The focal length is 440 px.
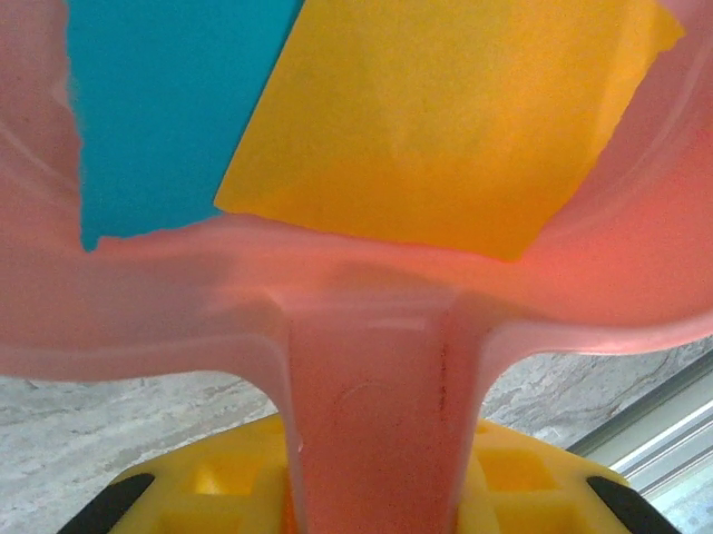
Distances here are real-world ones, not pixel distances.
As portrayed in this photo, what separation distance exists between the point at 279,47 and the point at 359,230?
33mm

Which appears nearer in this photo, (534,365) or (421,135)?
(421,135)

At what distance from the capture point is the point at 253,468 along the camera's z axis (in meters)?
0.07

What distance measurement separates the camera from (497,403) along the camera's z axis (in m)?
0.14

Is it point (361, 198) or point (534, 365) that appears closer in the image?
point (361, 198)

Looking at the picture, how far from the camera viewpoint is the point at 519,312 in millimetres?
61

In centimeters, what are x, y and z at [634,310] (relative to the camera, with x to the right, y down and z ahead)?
(4.0, 0.6, 6.3)

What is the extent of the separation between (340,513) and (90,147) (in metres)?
0.07

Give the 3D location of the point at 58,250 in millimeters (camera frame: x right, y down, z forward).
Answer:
(-47, -3, 67)

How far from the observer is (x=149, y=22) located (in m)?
0.07

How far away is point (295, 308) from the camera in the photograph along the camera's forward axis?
60 mm

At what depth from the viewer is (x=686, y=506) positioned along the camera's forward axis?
23.5cm

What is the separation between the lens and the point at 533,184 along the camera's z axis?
80 mm

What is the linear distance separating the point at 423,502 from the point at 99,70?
0.269 ft

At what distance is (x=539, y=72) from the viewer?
76 millimetres

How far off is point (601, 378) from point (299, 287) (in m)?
0.13

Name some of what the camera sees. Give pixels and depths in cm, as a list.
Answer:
- pink plastic dustpan handle [374,389]: 6.1 cm
